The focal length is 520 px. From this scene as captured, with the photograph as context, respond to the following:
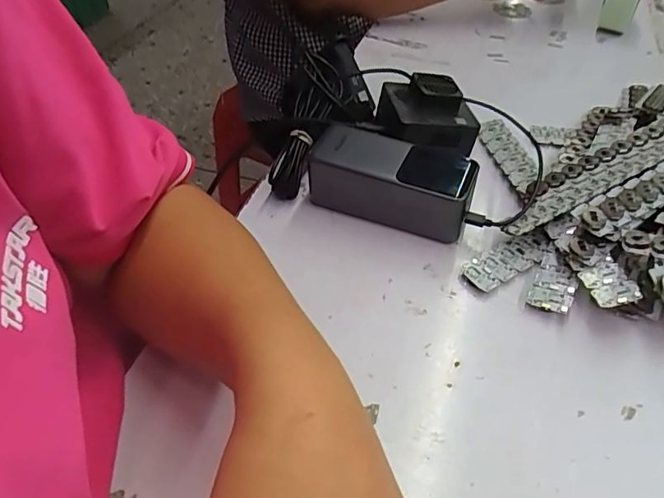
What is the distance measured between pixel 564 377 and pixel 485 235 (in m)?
0.126

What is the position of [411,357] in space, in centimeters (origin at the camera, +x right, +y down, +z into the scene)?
(5.2, 7.1, 33.6)

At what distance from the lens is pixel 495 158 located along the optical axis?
18.87 inches

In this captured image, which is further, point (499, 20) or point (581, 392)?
point (499, 20)

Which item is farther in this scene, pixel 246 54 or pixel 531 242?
pixel 246 54

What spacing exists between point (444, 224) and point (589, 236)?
10.5 cm

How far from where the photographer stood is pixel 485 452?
0.958 feet

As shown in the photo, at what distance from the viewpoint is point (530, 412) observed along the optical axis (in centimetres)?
30.8

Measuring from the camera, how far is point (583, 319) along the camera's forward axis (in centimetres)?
34.7

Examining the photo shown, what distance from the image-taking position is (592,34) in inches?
25.26

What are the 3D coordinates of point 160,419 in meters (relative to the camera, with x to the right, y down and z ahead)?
(-0.101, 0.101, 0.316)

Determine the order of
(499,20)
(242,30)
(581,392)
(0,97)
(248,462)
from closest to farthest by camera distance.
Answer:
1. (248,462)
2. (0,97)
3. (581,392)
4. (499,20)
5. (242,30)

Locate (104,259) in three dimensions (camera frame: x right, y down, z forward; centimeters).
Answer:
(-12.8, 0.6, 30.5)

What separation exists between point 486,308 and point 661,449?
134 mm

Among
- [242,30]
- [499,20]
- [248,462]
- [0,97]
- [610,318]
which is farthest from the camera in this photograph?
[242,30]

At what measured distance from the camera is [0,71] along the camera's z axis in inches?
8.41

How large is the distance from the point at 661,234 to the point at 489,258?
0.122m

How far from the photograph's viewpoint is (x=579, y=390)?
12.36 inches

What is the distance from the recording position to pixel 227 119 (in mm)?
1076

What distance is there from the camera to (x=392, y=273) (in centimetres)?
39.1

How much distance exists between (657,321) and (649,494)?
117mm

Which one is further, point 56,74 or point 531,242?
point 531,242

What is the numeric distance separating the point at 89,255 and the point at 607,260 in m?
0.334
